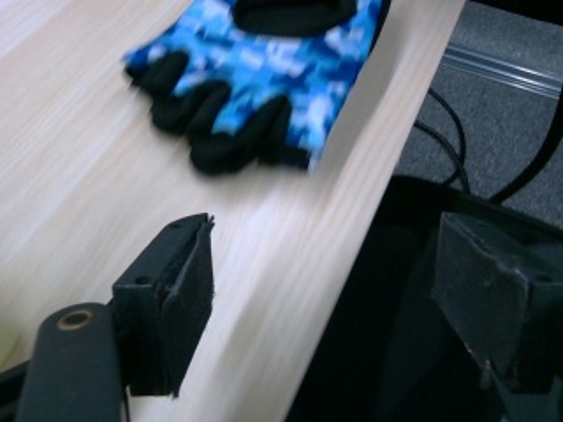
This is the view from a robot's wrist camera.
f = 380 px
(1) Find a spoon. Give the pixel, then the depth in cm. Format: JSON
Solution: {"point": null, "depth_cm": null}
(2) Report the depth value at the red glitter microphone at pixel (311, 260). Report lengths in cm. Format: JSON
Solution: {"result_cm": null}
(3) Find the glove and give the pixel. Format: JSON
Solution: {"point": [264, 72]}
